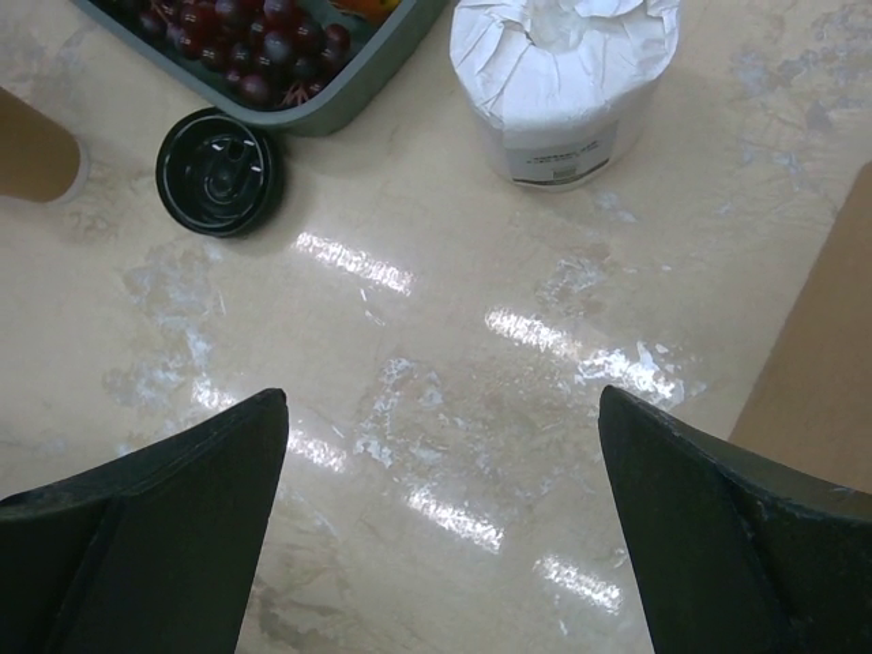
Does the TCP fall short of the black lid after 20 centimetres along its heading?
yep
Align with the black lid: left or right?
With the gripper as reference, the black lid sits to the left.
